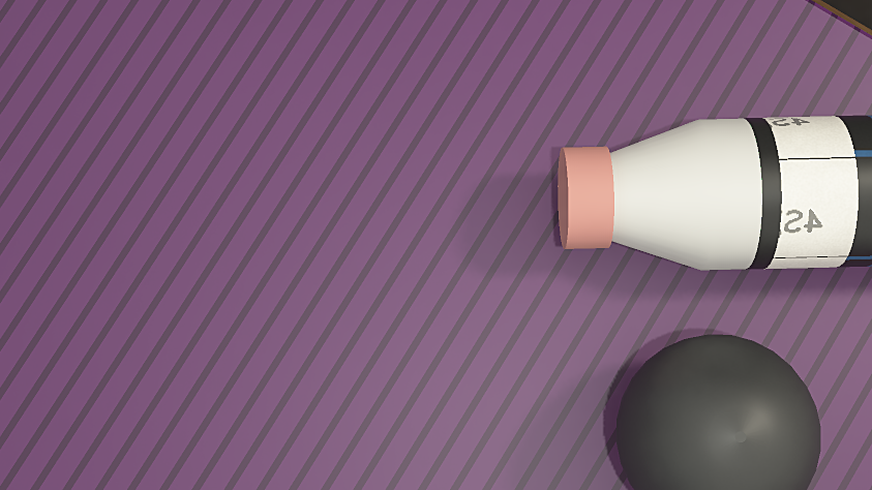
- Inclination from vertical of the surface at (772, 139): 55°
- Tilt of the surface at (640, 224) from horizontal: 45°
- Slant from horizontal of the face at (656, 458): 50°
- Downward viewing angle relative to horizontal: 83°
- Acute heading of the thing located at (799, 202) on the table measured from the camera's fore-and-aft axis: 87°
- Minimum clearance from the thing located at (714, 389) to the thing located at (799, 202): 2 cm
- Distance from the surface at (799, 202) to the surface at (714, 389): 6 cm
